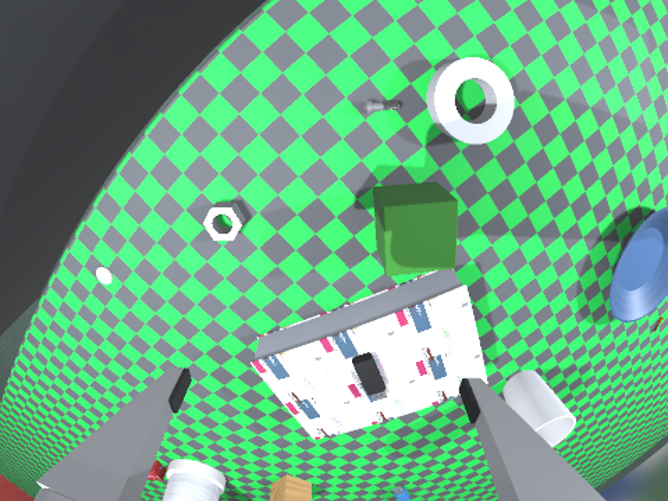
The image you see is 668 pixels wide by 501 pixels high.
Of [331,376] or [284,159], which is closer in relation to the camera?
[284,159]

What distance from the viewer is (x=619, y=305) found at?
295mm

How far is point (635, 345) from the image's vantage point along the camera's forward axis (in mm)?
349

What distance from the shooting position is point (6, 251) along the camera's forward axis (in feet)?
1.89

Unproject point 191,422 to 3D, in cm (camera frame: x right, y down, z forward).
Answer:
(-17.3, 20.9, 36.7)

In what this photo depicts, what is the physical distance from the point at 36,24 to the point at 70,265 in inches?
11.14

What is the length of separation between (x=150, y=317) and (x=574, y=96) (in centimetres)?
42.2

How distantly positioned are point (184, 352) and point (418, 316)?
0.742 ft

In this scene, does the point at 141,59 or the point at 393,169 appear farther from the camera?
the point at 141,59

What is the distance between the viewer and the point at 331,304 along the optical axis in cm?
29.5

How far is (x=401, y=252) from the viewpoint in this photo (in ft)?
0.73

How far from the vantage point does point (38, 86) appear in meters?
0.33

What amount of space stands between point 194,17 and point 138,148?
0.53 metres

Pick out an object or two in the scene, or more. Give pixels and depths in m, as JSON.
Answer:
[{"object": "coin", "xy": [103, 274], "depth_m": 0.275}, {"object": "bolt", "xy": [379, 106], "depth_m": 0.220}, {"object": "nut", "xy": [219, 228], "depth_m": 0.255}, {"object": "block", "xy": [415, 227], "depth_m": 0.214}, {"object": "book", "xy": [401, 343], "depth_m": 0.270}, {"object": "USB stick", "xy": [369, 376], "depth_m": 0.273}]

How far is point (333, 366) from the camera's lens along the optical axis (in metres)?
0.28

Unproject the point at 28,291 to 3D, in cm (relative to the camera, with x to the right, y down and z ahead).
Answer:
(-112.4, 15.1, 94.1)

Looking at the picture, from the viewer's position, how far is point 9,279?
0.69m

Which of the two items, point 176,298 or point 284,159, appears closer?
point 284,159
